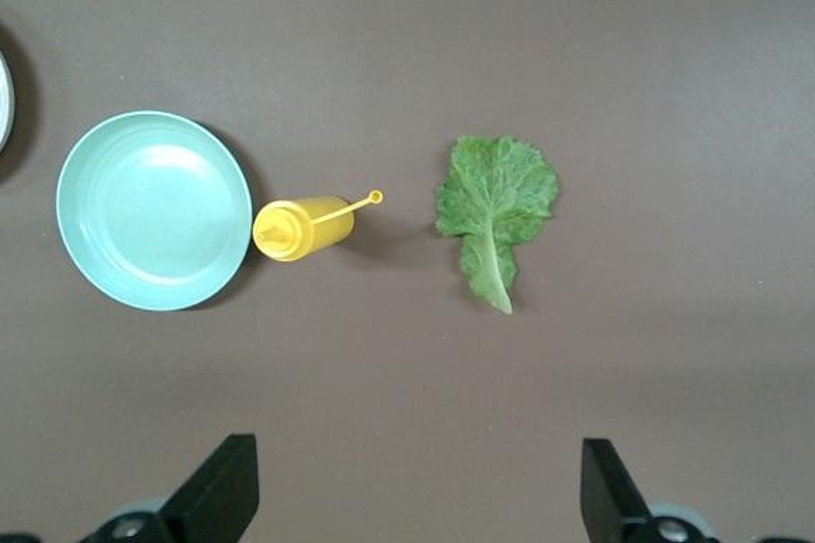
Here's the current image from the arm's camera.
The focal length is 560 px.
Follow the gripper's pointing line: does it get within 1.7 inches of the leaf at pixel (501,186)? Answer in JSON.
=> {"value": false}
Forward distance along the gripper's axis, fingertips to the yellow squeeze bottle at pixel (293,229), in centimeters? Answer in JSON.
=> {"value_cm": 26}
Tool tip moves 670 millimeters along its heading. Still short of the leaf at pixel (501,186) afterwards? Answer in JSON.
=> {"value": false}
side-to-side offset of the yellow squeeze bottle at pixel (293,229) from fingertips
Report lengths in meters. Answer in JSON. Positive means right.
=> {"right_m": -0.11}
